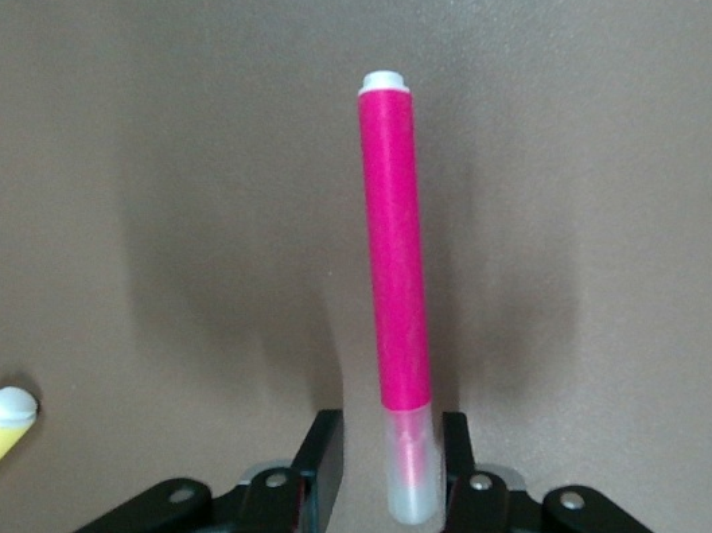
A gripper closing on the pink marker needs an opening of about 13 mm.
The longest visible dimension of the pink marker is 133 mm.
